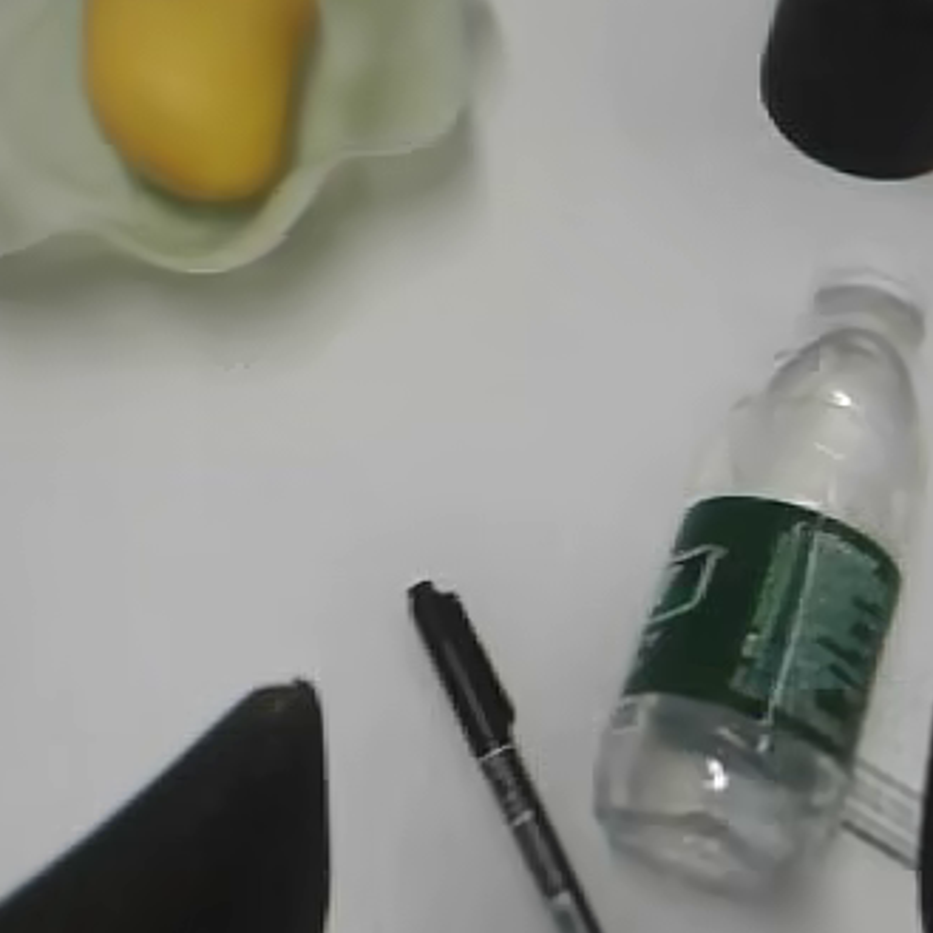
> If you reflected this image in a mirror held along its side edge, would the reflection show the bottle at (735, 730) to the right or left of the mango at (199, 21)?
left
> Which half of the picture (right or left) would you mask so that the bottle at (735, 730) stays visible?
left
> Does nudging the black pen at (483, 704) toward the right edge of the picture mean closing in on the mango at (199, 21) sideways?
no
